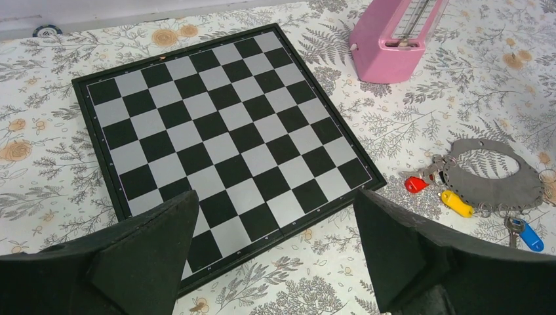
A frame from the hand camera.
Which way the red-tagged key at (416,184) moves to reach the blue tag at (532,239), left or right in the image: right.
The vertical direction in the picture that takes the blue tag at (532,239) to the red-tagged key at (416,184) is up.
